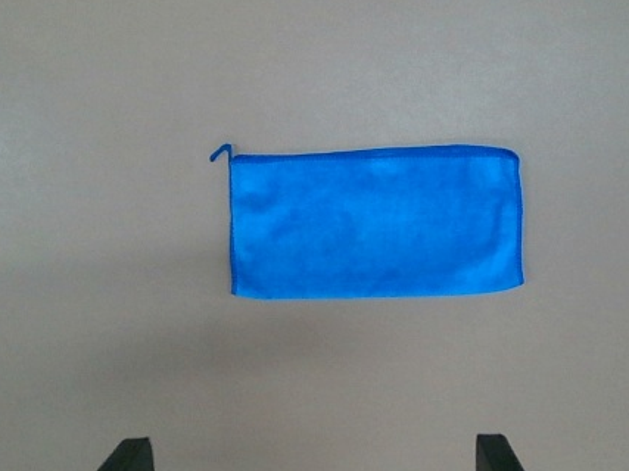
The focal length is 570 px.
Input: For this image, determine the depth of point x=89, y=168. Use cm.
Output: 60 centimeters
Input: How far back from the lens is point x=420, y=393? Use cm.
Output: 60 centimeters
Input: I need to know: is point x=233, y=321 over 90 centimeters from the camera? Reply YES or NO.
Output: NO
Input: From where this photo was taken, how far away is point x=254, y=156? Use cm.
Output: 58 centimeters
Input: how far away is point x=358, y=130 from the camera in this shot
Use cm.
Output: 57 centimeters
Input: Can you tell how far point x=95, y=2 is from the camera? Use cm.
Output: 58 centimeters
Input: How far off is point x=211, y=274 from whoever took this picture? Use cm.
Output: 60 centimeters
